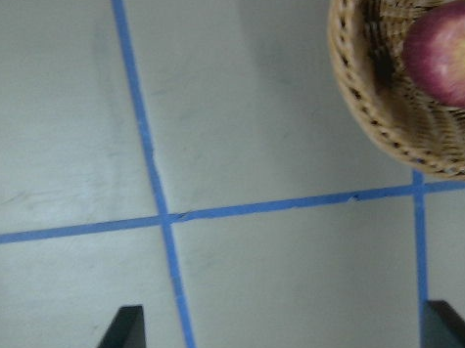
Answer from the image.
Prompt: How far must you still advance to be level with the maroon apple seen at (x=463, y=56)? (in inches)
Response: 6.4 in or so.

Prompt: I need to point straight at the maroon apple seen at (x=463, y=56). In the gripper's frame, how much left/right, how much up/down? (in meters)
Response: Move the gripper 0.134 m right and 0.107 m up.

